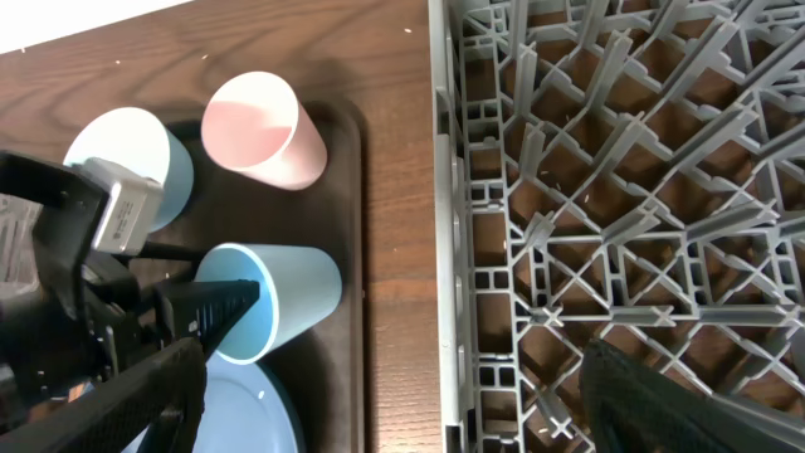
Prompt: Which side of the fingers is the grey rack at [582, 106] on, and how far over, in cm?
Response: 13.9 to the right

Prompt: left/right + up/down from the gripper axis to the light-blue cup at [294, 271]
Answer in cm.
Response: 7.0 to the left and 7.0 down

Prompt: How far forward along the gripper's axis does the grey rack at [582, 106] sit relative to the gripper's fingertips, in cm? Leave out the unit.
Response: 24.8

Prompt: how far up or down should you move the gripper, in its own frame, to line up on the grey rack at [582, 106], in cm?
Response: 2.4 up

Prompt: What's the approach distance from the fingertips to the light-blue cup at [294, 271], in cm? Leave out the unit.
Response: 16.2

